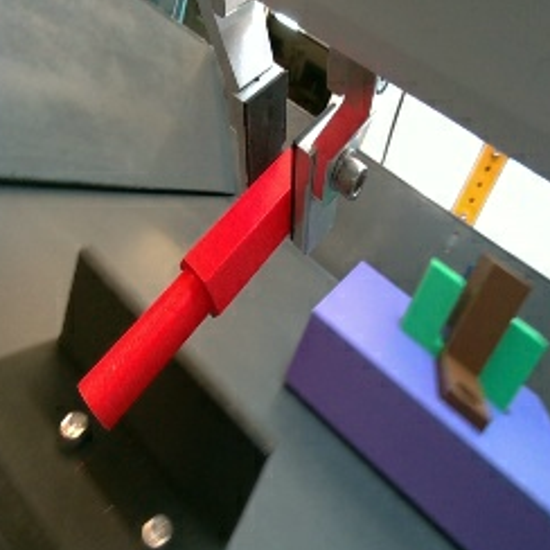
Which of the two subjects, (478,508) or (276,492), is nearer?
(276,492)

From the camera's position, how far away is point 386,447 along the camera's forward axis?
247mm

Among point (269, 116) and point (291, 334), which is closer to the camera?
point (269, 116)

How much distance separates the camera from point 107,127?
37.3 centimetres

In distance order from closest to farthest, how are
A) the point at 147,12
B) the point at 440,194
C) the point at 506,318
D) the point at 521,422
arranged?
the point at 506,318
the point at 521,422
the point at 147,12
the point at 440,194

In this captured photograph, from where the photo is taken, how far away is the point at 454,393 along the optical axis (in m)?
0.249

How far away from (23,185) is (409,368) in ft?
1.091

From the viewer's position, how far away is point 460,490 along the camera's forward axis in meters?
0.231

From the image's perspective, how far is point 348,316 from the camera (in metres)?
0.283

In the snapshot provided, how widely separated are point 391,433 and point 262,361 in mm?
103

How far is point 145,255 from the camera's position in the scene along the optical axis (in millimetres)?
309

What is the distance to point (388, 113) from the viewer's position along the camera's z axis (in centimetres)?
65.4

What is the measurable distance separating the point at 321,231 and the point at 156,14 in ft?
1.576

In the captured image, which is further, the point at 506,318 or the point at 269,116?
the point at 506,318

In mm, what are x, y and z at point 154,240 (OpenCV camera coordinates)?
(-118, -25, 340)

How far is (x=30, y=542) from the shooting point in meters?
0.103

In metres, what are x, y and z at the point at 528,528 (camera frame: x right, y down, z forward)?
(0.157, 0.118, 0.219)

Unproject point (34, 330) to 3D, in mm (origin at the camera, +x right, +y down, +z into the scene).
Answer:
(-133, 23, 190)

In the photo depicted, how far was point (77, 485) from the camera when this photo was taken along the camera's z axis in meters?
0.136

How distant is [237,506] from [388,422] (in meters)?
0.136

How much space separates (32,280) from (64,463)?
0.116 meters

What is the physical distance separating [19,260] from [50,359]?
0.275 ft

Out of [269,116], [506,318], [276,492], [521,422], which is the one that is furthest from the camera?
[521,422]
